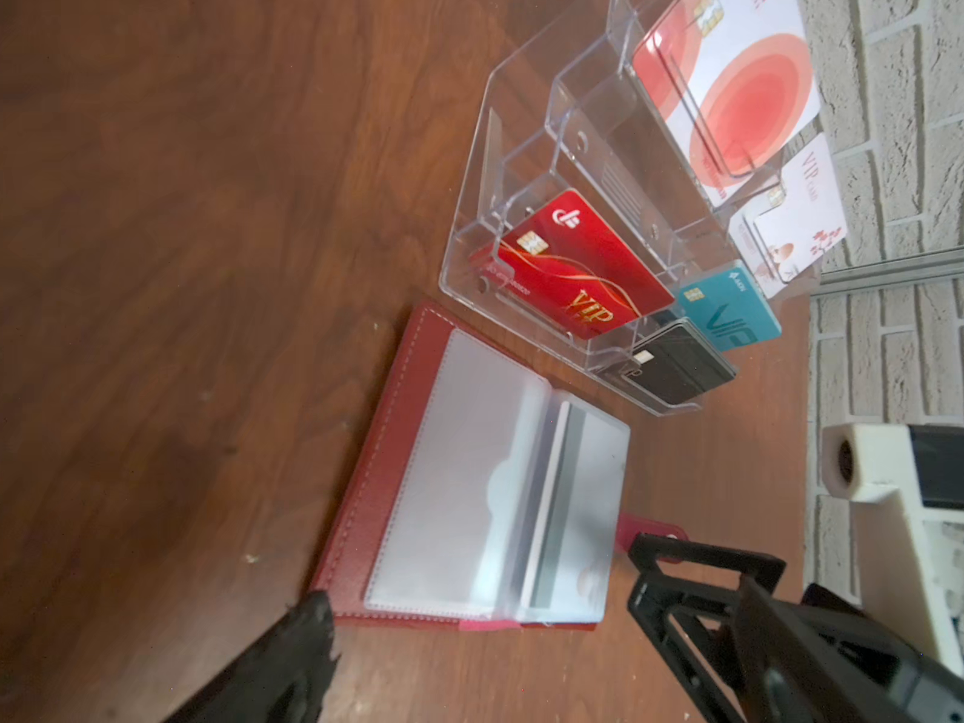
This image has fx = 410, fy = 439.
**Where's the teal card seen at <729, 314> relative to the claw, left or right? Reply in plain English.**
Should be right.

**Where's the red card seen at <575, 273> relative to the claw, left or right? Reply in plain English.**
Should be right.

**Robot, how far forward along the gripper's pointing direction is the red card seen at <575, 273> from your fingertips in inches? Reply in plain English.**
Something like 4.5 in.

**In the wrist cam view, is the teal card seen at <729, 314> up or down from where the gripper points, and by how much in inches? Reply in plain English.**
0.4 in up in the tool frame.

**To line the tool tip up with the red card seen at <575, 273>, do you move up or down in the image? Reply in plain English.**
That's a move up.

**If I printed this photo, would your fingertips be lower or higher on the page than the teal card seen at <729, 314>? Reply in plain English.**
In the photo, the fingertips appear lower than the teal card seen at <729, 314>.

